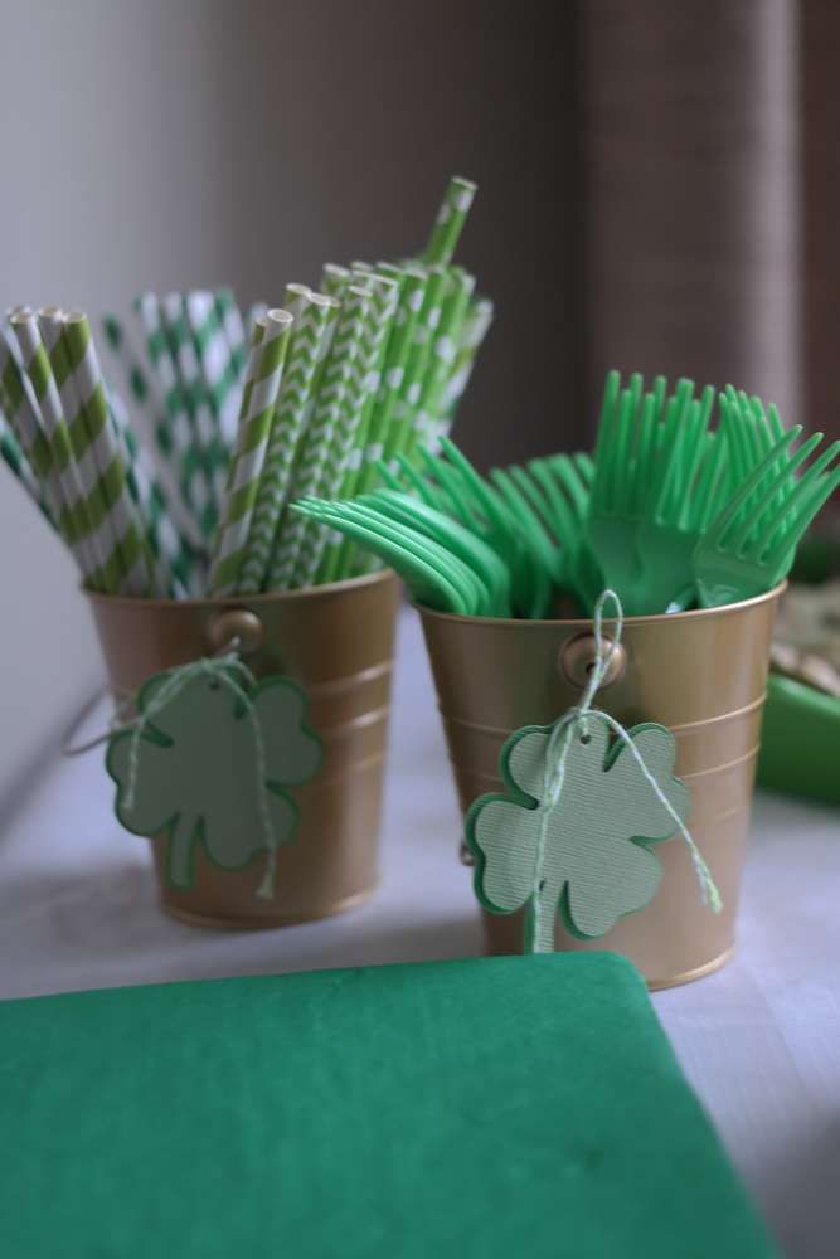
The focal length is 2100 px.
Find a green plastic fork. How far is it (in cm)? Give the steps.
Position in the image: (401, 559)
Endpoints: (305, 499), (476, 609)
Size in the image = √((476 - 305)² + (609 - 499)²) = 203 px
Actual size ≈ 5.5 cm
Distance = focal length · actual size / size in the image = 2100 · 5.5 / 203 = 56.9 cm
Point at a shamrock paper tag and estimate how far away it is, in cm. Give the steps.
Position in the image: (577, 827)
Endpoints: (509, 913), (650, 724)
Size in the image = √((650 - 509)² + (913 - 724)²) = 236 px
Actual size ≈ 6.3 cm
Distance = focal length · actual size / size in the image = 2100 · 6.3 / 236 = 56.1 cm
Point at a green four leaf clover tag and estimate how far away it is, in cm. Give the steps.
Position in the image: (214, 763)
Endpoints: (169, 876), (267, 677)
Size in the image = √((267 - 169)² + (876 - 677)²) = 222 px
Actual size ≈ 6.7 cm
Distance = focal length · actual size / size in the image = 2100 · 6.7 / 222 = 63.4 cm
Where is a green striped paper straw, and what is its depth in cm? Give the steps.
Position in the image: (363, 399)
Endpoints: (325, 581), (388, 278)
Size in the image = √((388 - 325)² + (581 - 278)²) = 309 px
Actual size ≈ 9.1 cm
Distance = focal length · actual size / size in the image = 2100 · 9.1 / 309 = 61.8 cm
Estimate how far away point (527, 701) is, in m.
0.571
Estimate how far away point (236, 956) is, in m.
0.638
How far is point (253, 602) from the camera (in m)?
0.625
